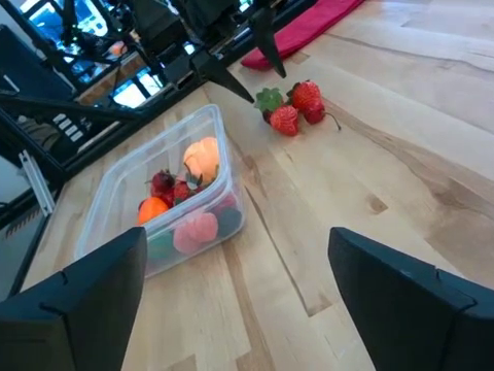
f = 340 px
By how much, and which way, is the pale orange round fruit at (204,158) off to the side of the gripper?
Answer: My estimate is 2.5 centimetres left.
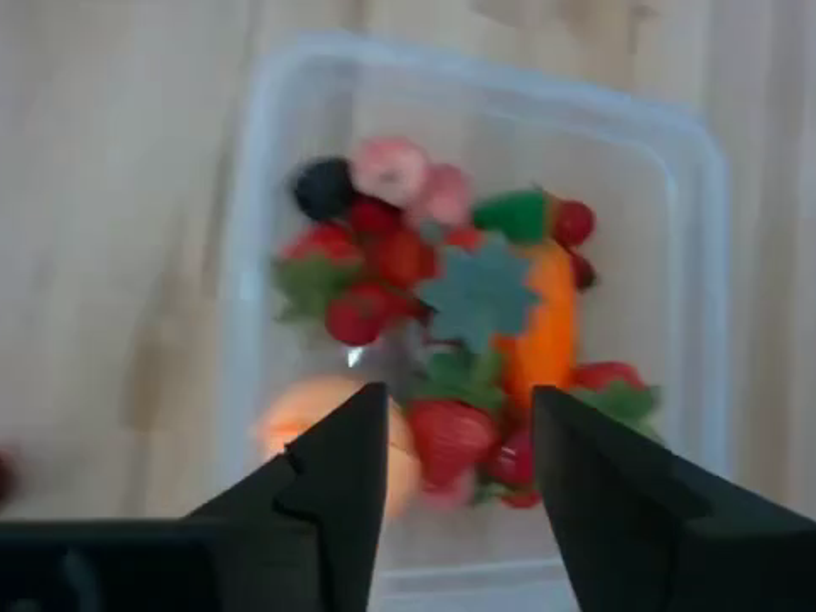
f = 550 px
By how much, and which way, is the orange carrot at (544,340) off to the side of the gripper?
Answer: My estimate is 4.2 centimetres right.
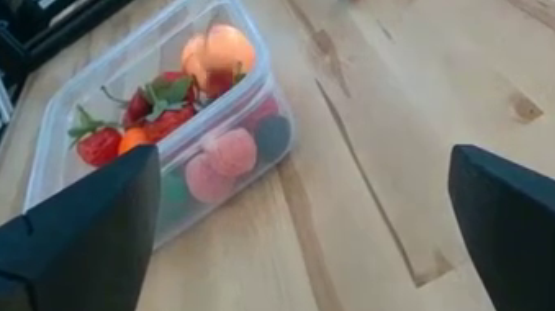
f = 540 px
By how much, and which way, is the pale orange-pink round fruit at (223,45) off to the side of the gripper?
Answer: My estimate is 4.5 centimetres left.
